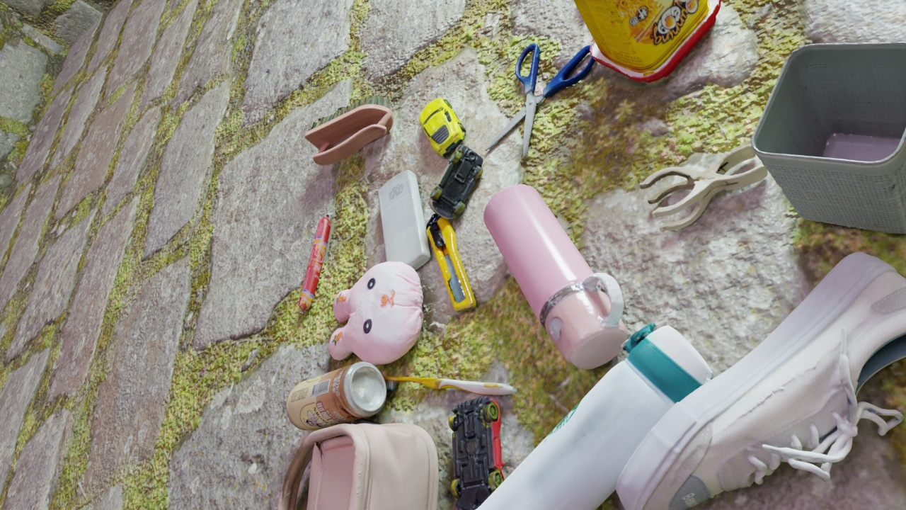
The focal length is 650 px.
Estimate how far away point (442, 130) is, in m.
0.84
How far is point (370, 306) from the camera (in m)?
0.73
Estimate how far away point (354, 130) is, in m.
0.92
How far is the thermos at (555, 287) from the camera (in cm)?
60.5
